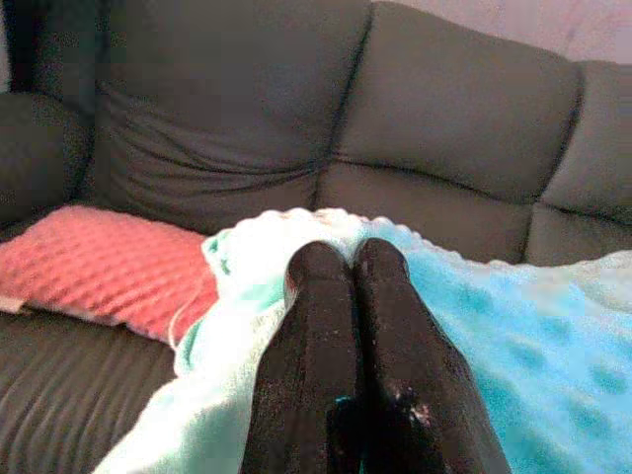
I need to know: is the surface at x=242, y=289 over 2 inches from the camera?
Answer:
yes
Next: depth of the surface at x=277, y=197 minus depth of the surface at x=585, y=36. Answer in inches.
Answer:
-5.8
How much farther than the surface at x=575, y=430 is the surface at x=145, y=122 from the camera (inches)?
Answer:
29.6
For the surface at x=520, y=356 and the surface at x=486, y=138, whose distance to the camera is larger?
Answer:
surface at x=486, y=138
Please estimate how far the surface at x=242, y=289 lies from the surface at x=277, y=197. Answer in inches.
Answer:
31.6
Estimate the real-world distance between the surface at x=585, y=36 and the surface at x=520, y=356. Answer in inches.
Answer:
50.9
